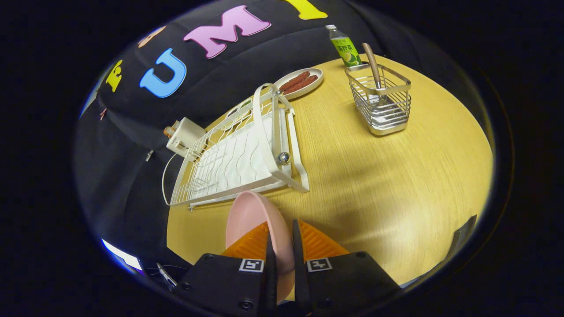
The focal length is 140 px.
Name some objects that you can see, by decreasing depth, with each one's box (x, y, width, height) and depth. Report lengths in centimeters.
- white plate: [274, 68, 49, 32]; 39.1 cm
- white dish rack: [162, 83, 147, 127]; 35.0 cm

